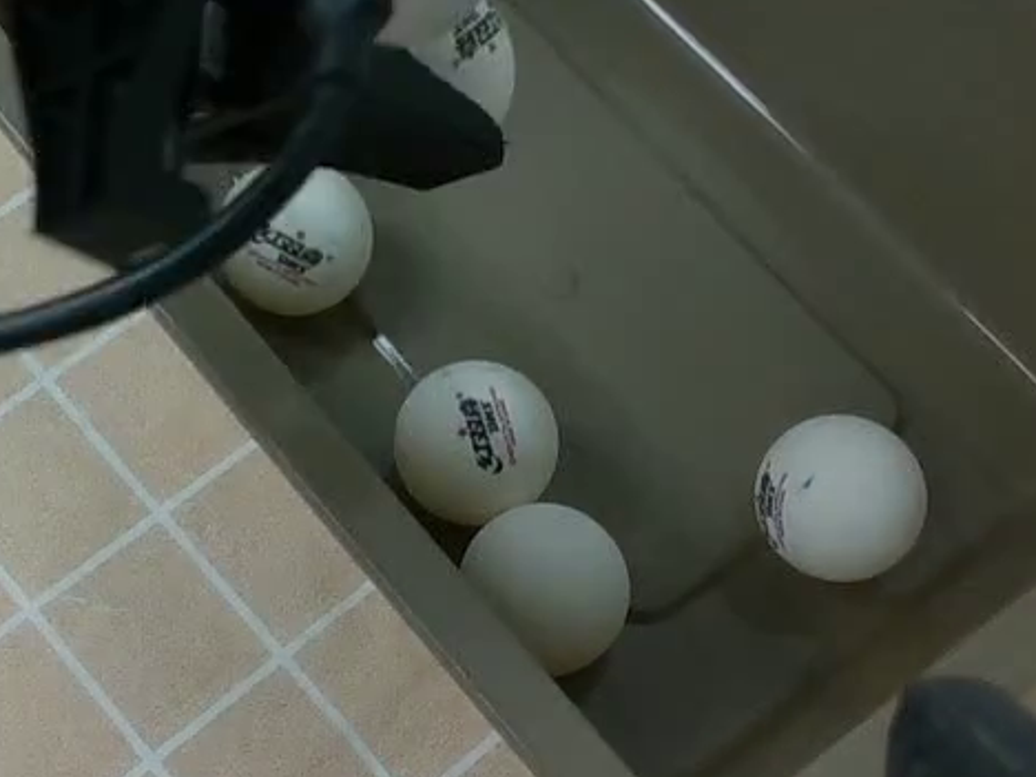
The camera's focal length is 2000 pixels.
1. Edge to edge, how wide is the ball at pixel 842,479?
A) 3.9 cm
B) 2.1 cm
C) 7.3 cm
A)
